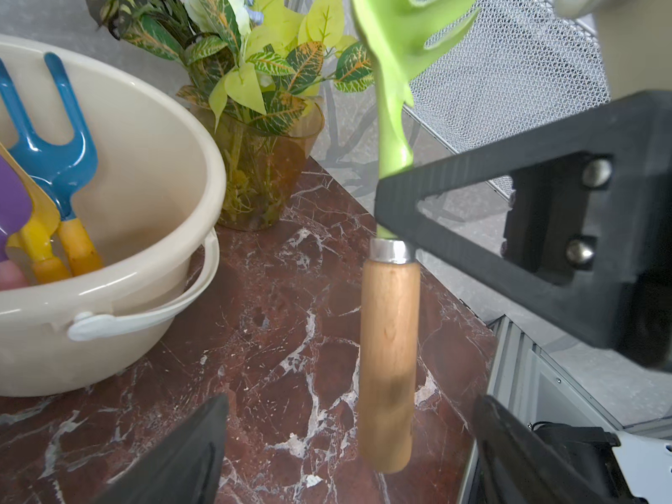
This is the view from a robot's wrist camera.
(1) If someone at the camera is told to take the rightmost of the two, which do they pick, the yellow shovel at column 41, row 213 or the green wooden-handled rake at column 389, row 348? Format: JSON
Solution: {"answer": "the green wooden-handled rake"}
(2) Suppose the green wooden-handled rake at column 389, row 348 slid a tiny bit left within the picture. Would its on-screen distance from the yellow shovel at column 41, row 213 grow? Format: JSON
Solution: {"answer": "no"}
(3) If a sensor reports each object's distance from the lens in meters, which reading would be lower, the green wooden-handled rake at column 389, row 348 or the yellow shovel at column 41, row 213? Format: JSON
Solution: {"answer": "the green wooden-handled rake"}
